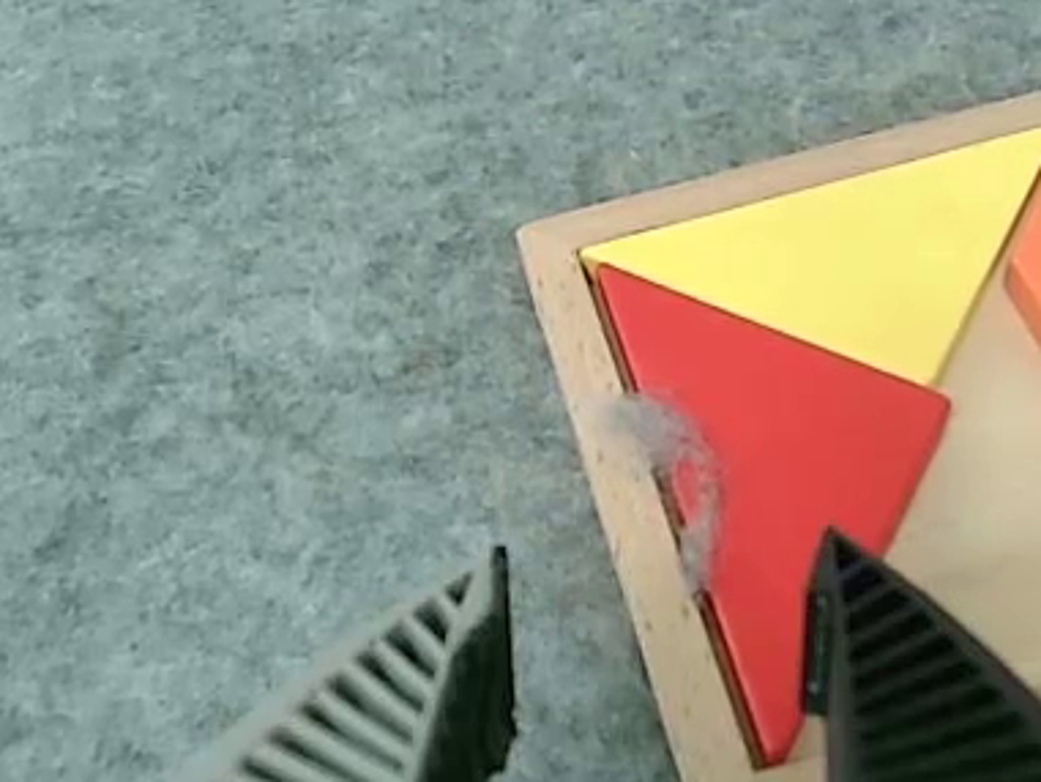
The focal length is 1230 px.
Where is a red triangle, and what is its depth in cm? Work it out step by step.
Position in the image: (821, 438)
Edges: (723, 502), (945, 425)
Span in the image = √((945 - 723)² + (502 - 425)²) = 235 px
Real span ≈ 3.9 cm
Depth = focal length · real span / span in the image = 1230 · 3.9 / 235 = 20.4 cm
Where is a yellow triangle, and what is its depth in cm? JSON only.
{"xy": [867, 263], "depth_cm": 22.3}
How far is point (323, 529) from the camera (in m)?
0.21
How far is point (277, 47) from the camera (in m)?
0.28
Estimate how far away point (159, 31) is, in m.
0.29
